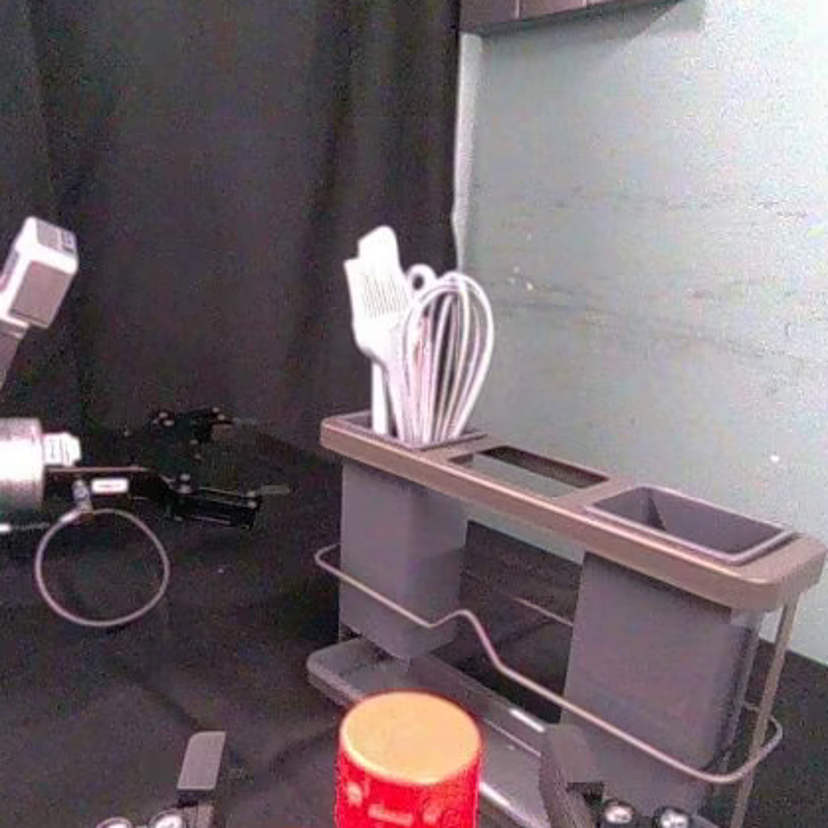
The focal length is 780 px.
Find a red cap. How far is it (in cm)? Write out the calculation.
Pixel: (409, 753)
Opposite edges: (339, 777), (475, 785)
Size in pixels = sqrt((475 - 339)**2 + (785 - 777)**2) = 136 px
Real size ~ 2.6 cm
Depth = focal length * real size / size in pixels = 780 * 2.6 / 136 = 14.9 cm
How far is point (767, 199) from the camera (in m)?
0.730
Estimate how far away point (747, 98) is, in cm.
72.4
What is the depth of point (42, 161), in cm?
79.3
